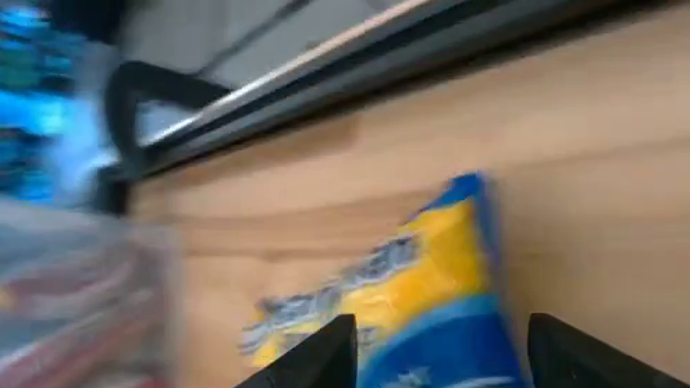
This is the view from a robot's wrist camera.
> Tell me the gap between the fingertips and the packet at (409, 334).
13 millimeters
